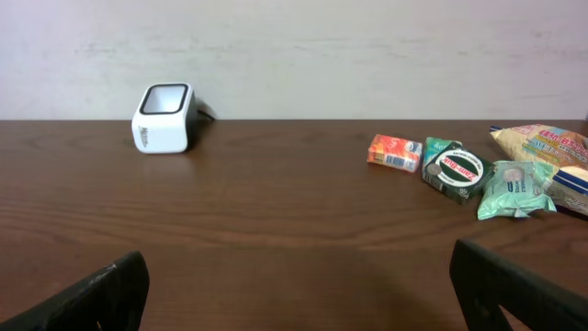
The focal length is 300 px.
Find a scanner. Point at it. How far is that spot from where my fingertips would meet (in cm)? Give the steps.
Where the fingertips would meet: pixel (290, 273), depth ≈ 9.5 cm
Scanner: pixel (164, 117), depth ≈ 48.4 cm
Ahead = object depth − fingertip depth = 48.4 − 9.5 = 38.9 cm
Right of the fingertips ≈ -20.6 cm
Down from the fingertips ≈ -11.1 cm
Straight-line distance = √(ahead² + right² + down²) = √(38.9² + (-20.6)² + (-11.1)²) = 45.4 cm
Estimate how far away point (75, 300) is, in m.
0.066
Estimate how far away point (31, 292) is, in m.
0.281
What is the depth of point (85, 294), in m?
0.070
